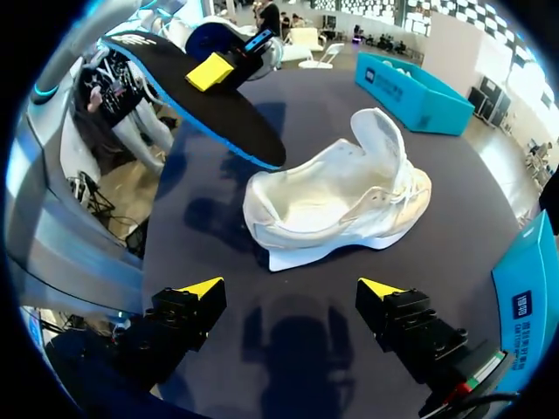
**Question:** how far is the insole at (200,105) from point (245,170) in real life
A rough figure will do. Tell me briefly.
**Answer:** Straight-line distance, point (245,170) to the insole at (200,105): 22 centimeters.

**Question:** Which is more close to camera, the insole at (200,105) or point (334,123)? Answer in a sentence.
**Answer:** Of the two, the insole at (200,105) and point (334,123), the one nearest the camera is the insole at (200,105).

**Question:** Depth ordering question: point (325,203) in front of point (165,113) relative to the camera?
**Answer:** yes

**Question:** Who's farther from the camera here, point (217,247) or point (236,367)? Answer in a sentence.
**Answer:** Of point (217,247) and point (236,367), the one sitting further away is point (217,247).

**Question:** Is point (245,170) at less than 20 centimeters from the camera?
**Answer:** no

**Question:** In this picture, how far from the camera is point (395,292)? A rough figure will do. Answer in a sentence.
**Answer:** The distance from the camera to point (395,292) is 8 centimeters.

